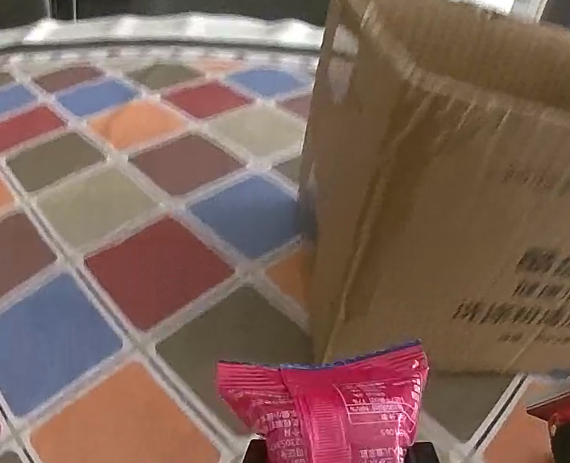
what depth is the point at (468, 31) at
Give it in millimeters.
approximately 252mm
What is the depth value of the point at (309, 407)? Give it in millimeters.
approximately 104mm
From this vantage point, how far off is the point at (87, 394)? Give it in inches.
approximately 8.2in
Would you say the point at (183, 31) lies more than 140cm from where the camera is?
nope
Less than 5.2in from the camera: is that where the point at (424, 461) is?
yep
